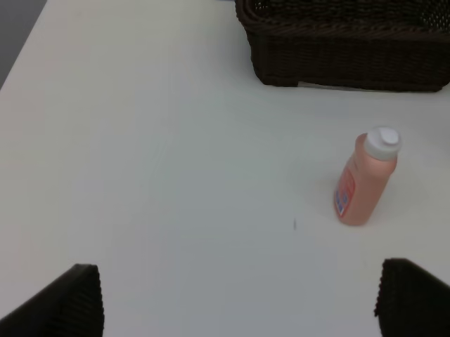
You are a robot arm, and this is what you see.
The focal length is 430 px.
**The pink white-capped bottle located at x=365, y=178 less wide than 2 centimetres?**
no

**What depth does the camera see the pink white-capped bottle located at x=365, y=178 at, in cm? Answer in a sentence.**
In this image, the depth of the pink white-capped bottle located at x=365, y=178 is roughly 35.0 centimetres.

